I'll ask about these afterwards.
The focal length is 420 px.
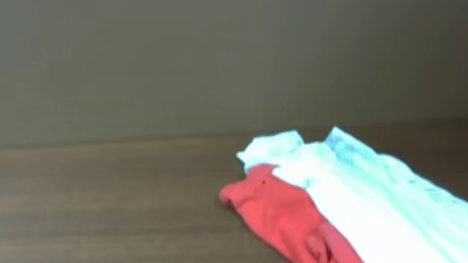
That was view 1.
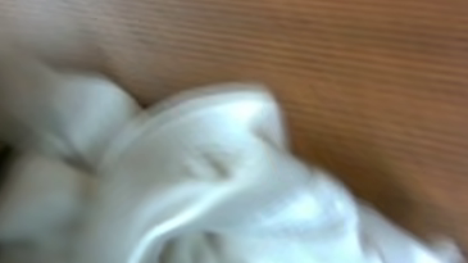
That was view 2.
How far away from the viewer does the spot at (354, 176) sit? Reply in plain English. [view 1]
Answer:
Close to 42.2 centimeters.
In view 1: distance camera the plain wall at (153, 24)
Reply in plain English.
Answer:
Estimated at 55.7 centimeters.
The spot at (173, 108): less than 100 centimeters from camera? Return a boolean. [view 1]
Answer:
true
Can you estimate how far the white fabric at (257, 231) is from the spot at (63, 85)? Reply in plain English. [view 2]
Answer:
About 7.8 centimeters, straight-line.
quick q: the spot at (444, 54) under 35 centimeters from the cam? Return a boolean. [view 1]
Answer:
false
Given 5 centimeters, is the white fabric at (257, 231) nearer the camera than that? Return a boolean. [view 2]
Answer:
false
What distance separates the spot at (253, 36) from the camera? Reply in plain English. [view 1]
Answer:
Roughly 57.6 centimeters.
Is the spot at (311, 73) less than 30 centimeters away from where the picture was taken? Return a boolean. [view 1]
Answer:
false
